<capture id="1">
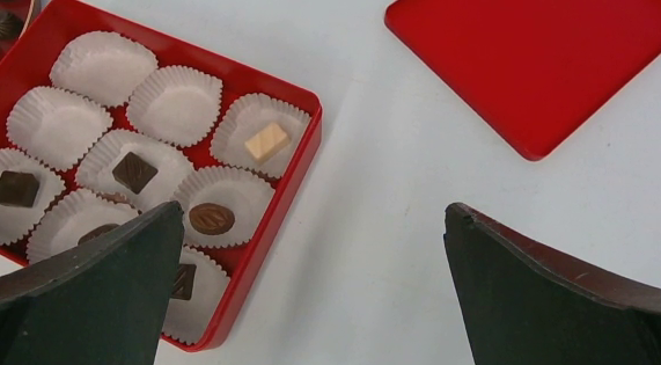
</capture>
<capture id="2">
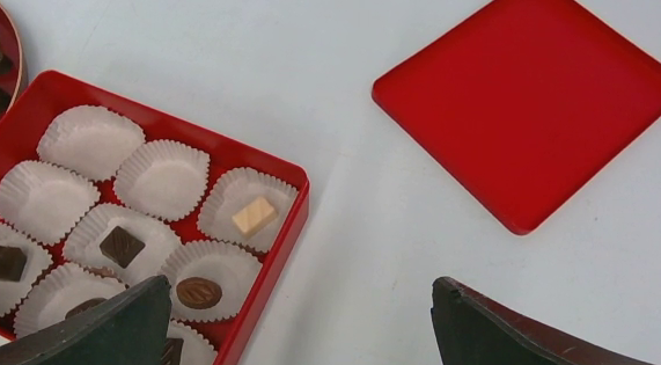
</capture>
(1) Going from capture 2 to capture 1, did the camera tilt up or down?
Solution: Down
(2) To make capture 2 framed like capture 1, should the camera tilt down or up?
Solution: Down
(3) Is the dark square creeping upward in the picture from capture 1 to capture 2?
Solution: No
